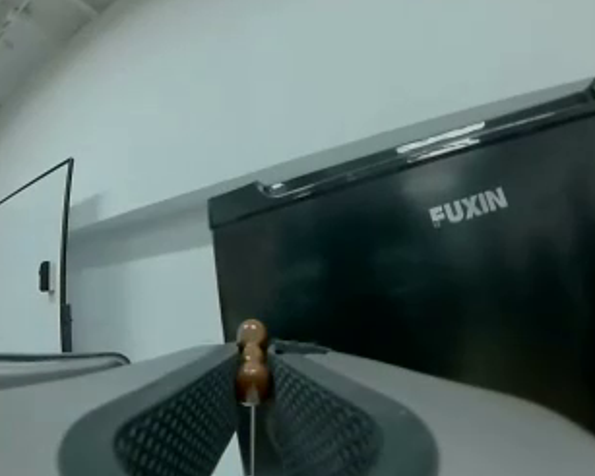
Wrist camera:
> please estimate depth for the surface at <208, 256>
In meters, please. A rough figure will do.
0.99 meters.
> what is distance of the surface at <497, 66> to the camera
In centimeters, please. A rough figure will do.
63 centimeters.
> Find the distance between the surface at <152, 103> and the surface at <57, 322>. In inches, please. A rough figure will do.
35 inches.
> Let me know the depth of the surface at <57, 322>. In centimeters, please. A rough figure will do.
79 centimeters.
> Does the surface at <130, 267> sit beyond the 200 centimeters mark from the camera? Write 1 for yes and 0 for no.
0
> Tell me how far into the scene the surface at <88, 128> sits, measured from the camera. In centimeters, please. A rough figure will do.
113 centimeters.
